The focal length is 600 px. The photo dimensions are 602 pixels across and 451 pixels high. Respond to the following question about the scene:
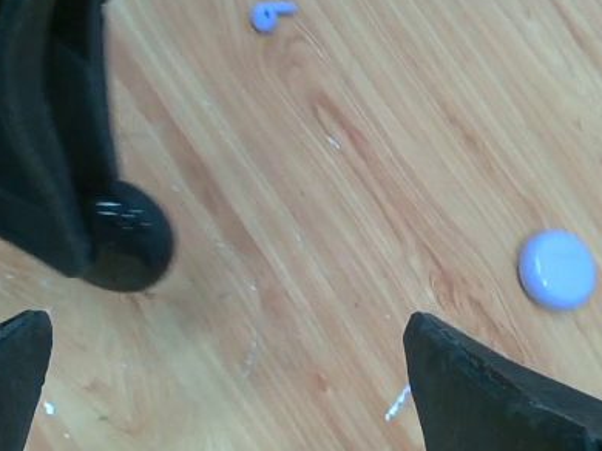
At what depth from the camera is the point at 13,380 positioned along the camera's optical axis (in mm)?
123

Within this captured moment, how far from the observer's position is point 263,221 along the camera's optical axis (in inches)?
13.39

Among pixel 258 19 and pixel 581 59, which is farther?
pixel 581 59

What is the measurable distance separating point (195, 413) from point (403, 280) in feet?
0.476

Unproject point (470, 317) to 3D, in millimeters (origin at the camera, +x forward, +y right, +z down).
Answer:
(371, 102, 56)

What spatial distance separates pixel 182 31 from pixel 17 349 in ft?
0.889

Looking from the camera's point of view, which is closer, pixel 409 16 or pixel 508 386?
pixel 508 386

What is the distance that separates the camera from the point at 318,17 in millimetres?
395

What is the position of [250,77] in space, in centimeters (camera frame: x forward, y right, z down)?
(36.4, -3.1, -8.8)

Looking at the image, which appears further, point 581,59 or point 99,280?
point 581,59

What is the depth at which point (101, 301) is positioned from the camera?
0.969 ft

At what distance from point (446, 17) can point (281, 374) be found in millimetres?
276

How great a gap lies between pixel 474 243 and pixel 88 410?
25.0 centimetres

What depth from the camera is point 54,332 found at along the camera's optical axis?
0.283 metres

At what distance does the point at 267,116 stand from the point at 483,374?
0.902 feet

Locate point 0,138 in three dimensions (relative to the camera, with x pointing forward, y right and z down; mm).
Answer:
(158, -82, -24)

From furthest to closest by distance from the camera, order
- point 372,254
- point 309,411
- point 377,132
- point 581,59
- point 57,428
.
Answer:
1. point 581,59
2. point 377,132
3. point 372,254
4. point 309,411
5. point 57,428

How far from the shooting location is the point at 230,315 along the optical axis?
318mm

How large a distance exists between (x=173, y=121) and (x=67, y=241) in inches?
6.25

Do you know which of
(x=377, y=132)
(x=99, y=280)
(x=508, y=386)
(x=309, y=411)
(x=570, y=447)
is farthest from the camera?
(x=377, y=132)

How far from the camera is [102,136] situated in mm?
198

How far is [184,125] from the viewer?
0.339 m

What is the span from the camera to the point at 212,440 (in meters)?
0.296
